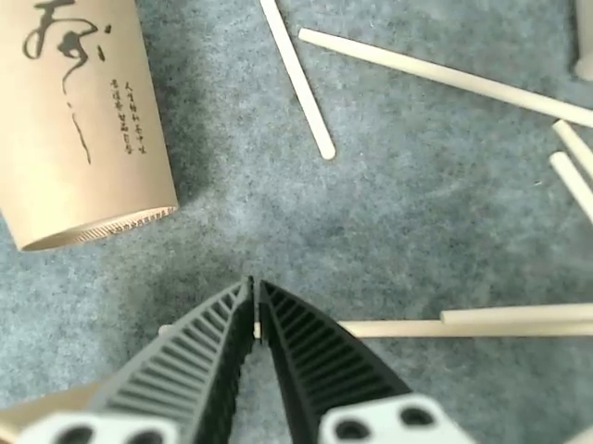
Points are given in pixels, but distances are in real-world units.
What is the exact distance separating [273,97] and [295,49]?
0.064 feet

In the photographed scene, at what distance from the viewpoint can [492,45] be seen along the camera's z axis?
0.481 ft

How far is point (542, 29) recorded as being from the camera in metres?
0.145

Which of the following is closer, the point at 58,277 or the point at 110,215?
the point at 110,215

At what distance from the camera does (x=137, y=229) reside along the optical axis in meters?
0.160

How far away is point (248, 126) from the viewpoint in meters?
0.157

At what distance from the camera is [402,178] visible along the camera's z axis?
148 millimetres

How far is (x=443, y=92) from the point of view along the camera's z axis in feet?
0.485

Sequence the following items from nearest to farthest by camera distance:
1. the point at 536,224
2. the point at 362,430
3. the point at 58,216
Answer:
1. the point at 362,430
2. the point at 58,216
3. the point at 536,224

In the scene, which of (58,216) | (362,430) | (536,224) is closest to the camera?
(362,430)

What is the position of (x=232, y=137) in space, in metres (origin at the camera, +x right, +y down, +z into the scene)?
(-0.023, -0.032, 0.157)

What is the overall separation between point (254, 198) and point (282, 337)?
0.066 metres

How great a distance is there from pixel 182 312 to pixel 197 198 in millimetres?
43

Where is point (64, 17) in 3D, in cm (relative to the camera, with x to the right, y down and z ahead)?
(-6.3, -5.6, 11.4)

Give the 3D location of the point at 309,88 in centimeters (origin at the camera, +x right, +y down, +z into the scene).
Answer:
(0.6, -5.0, 15.4)

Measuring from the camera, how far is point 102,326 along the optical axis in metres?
0.159

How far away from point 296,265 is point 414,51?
8.7 centimetres

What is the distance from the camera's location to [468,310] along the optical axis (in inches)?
5.58

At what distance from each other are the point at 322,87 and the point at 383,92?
2.2 centimetres

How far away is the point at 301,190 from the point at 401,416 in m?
0.093

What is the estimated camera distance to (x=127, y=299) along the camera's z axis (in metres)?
0.158

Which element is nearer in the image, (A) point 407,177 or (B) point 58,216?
(B) point 58,216

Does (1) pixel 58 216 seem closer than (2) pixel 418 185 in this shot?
Yes
